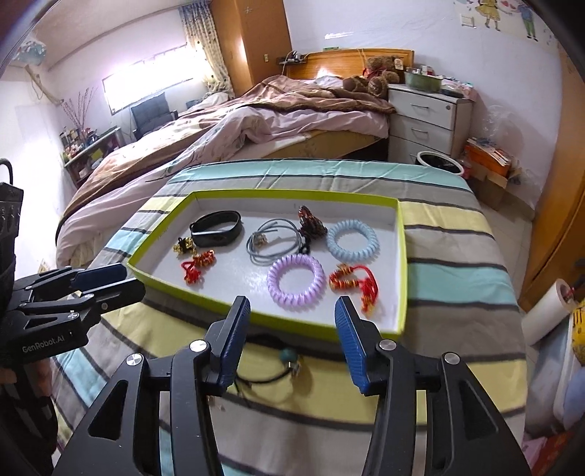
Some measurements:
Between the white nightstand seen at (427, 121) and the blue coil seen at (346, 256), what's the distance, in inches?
The distance is about 43.0 inches.

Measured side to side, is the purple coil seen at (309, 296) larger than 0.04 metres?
yes

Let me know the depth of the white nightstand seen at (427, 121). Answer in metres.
Close to 0.840 metres.

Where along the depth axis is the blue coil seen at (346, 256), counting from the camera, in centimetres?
Depth: 20.6 centimetres.

